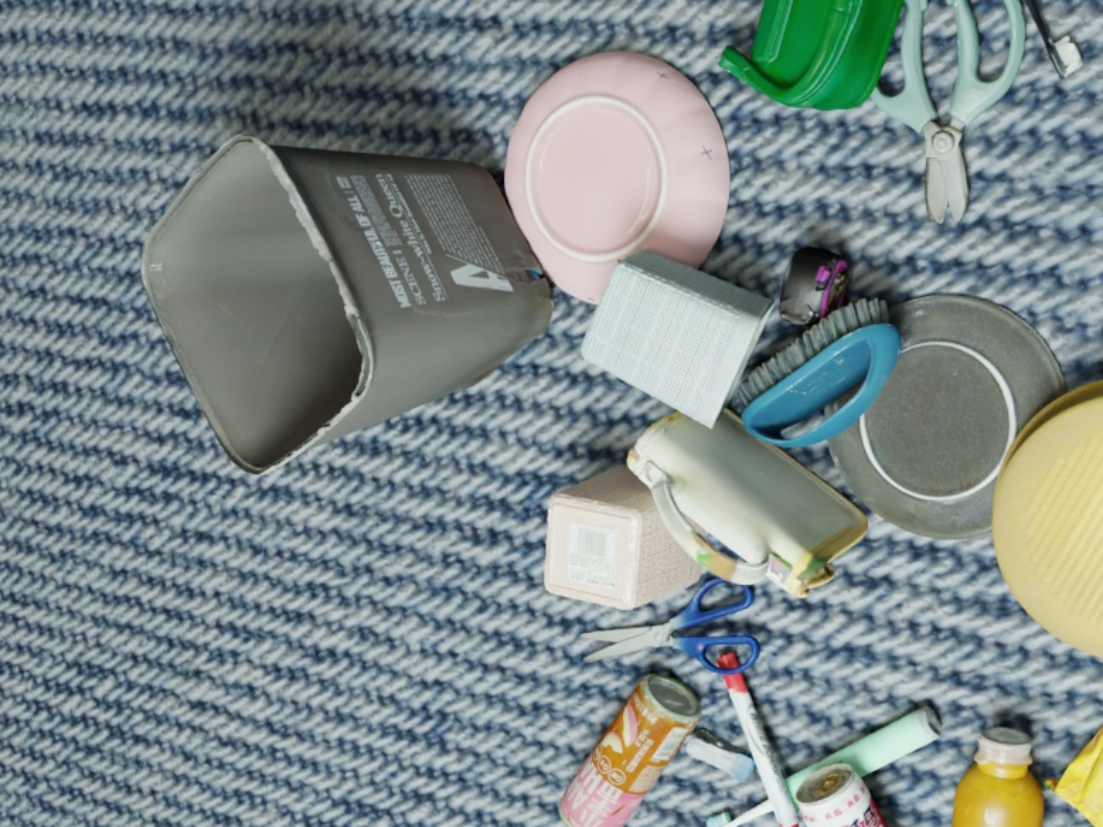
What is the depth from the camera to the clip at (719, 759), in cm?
105.4
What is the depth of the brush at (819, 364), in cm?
92.7
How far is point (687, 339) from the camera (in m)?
0.90
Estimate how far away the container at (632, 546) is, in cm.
100.0
